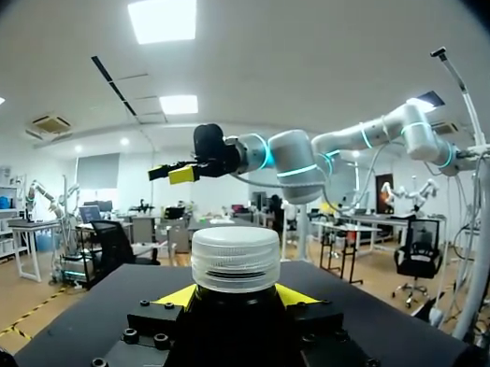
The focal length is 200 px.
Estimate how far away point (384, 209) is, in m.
4.530
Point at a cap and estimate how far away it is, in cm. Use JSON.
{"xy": [236, 257], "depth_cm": 8.1}
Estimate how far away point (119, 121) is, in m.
2.882
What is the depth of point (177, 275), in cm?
55.8
